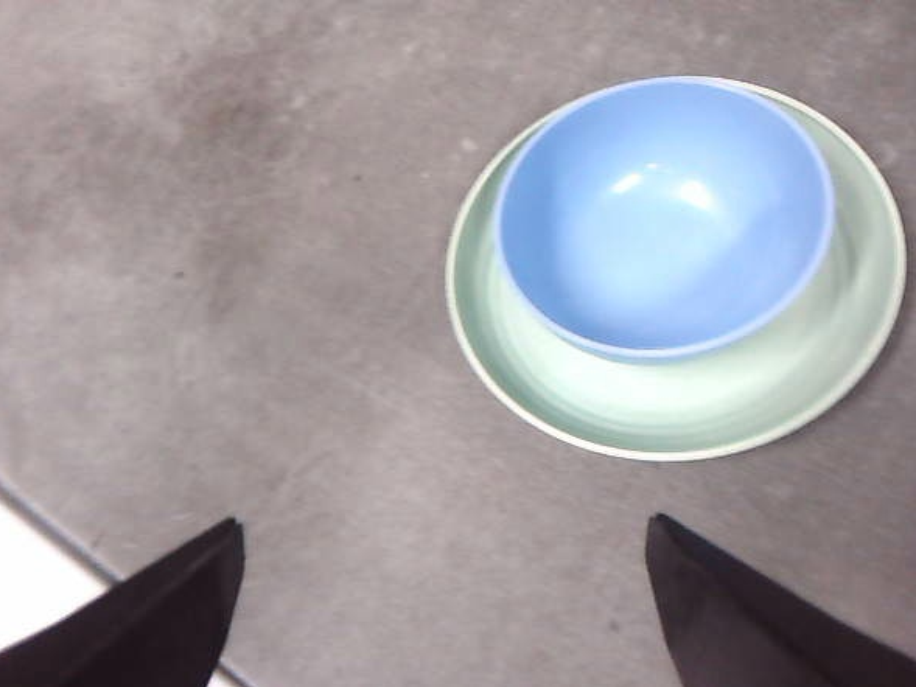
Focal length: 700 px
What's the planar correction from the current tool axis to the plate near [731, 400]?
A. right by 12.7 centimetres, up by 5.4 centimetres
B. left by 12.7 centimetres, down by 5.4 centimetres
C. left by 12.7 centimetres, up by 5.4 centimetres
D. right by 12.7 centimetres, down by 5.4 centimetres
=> D
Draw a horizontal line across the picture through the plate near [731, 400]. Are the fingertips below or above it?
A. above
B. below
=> B
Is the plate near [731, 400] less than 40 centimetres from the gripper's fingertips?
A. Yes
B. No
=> A
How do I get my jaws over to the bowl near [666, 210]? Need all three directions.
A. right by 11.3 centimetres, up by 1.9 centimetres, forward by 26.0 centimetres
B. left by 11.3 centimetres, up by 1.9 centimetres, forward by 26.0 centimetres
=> A
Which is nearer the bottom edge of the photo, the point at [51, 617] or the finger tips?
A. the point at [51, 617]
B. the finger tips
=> A
